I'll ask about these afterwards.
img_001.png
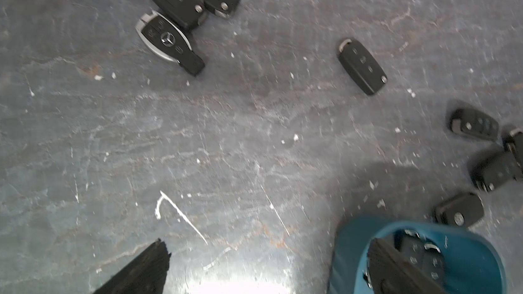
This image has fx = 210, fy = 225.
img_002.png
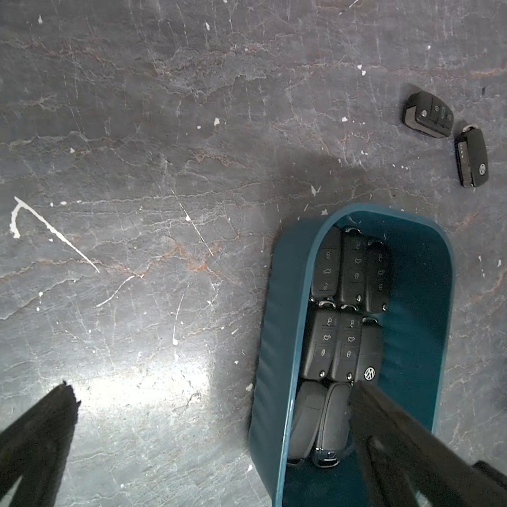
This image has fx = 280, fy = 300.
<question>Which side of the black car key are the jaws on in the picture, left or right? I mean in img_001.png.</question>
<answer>left</answer>
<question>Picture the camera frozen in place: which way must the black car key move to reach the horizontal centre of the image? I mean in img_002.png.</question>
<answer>left</answer>
